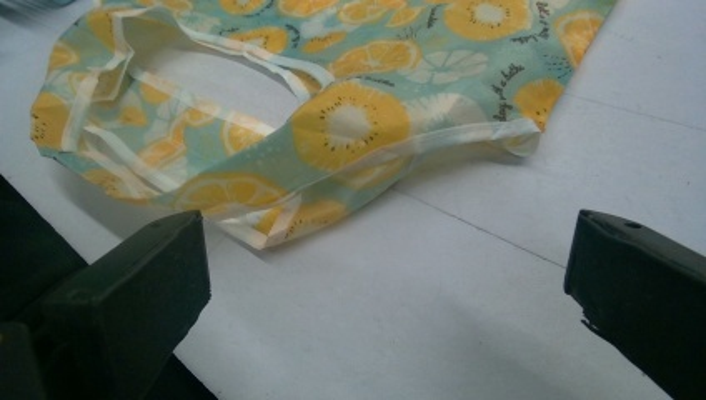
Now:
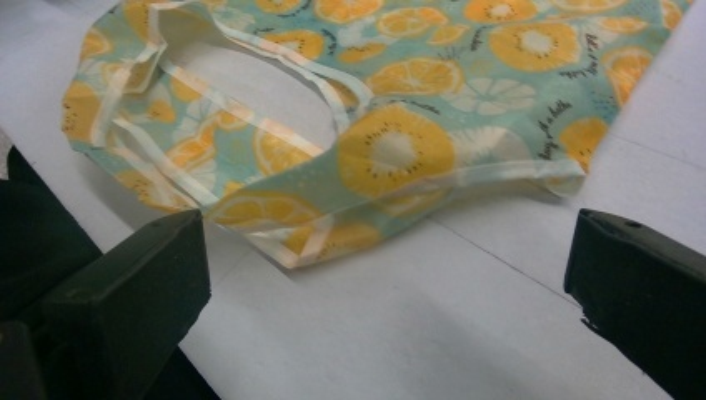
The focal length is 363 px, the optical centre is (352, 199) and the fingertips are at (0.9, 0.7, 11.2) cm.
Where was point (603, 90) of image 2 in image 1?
[556, 53]
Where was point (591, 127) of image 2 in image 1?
[546, 87]
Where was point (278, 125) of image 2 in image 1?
[244, 116]
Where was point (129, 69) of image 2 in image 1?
[96, 76]
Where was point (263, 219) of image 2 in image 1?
[230, 202]
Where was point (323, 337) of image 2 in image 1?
[297, 312]
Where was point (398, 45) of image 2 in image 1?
[359, 31]
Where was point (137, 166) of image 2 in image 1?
[107, 165]
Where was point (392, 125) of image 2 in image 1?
[346, 99]
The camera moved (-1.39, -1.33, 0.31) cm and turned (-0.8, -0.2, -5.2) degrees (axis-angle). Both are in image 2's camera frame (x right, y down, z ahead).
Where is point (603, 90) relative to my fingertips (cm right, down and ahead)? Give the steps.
Match in image 1: (556, 53)
Lens distortion: small
Without the rotation = (556, 53) rotated by (0.8, 0.2, 5.2) degrees = (572, 66)
Disparity in x = 572 - 603 = -31 px
Pixels from centre = 572 - 352 = 220 px
Depth = (focal length * move right - pixels from centre * move ahead) / disparity = (363 * (-1.39) - 220 * 0.31) / (-31) = (-504.57 - 68.2) / (-31) = -572.77 / (-31) = 18.5 cm
Right of the camera = (x - centre x) * depth / focal length = (603 - 352) * 18.5 / 363 = 12.8 cm
Down from the camera = (y - centre y) * depth / focal length = (90 - 199) * 18.5 / 363 = -5.6 cm
Offset = (right, down, depth) - fingertips = (12.8, -5.6, 18.5) - (0.9, 0.7, 11.2) = (11.9, -6.3, 7.3) cm
Would the fingertips close on that exact spot? no
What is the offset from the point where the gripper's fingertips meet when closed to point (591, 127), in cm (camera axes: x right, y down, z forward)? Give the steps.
Match in image 1: (546, 87)
Lens distortion: small
Without the rotation = (546, 87) rotated by (0.8, 0.2, 5.2) degrees = (558, 99)
Disparity in x = 558 - 591 = -33 px
Pixels from centre = 558 - 352 = 206 px
Depth = (focal length * move right - pixels from centre * move ahead) / disparity = (363 * (-1.39) - 206 * 0.31) / (-33) = (-504.57 - 63.86) / (-33) = -568.43 / (-33) = 17.2 cm
Right of the camera ~ 11.5 cm
Down from the camera ~ -3.5 cm
Offset = (right, down, depth) - fingertips = (11.5, -3.5, 17.2) - (0.9, 0.7, 11.2) = (10.6, -4.2, 6.0) cm
Would the fingertips close on that exact spot? no
